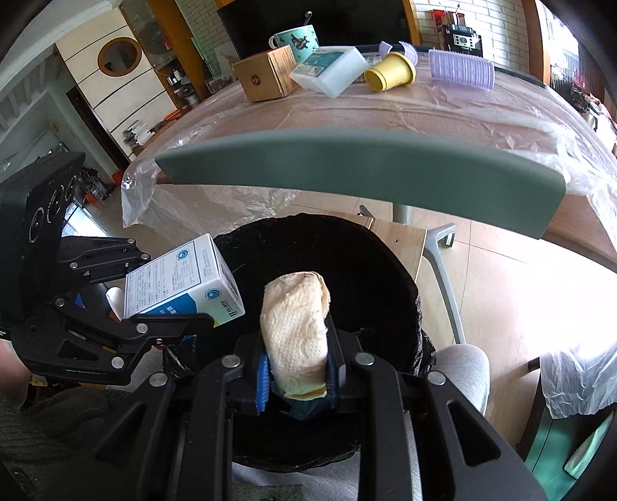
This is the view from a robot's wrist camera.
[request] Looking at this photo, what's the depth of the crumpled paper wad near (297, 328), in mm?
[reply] ~82 mm
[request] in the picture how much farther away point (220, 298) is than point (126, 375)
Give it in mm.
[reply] ~50 mm
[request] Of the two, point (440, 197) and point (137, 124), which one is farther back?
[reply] point (137, 124)
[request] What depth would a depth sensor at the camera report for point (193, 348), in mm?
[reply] ~227 mm
